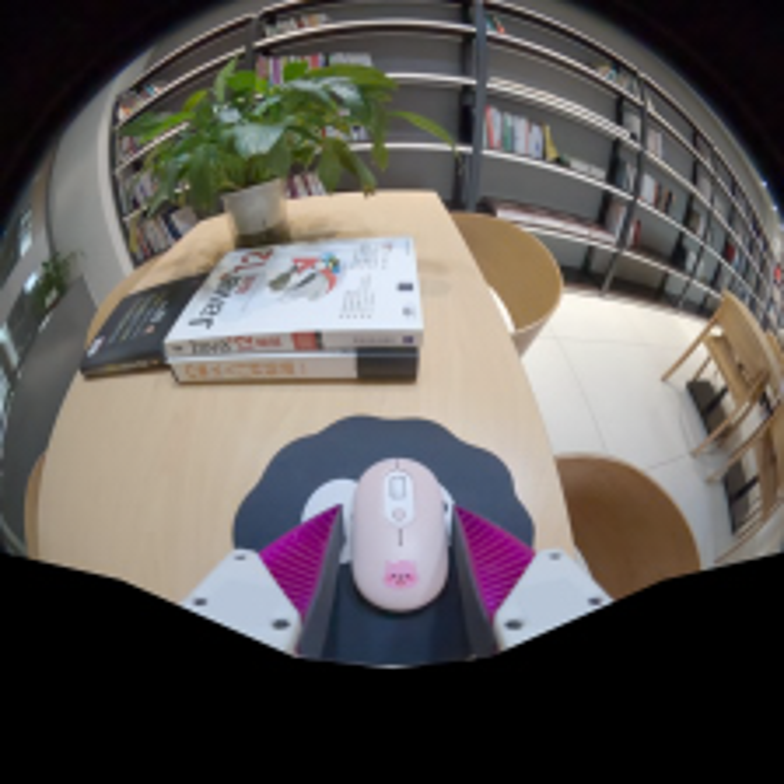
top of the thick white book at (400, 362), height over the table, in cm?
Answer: Its top is 3.0 cm up.
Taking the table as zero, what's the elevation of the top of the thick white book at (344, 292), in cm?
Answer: Its top is 5.3 cm up.
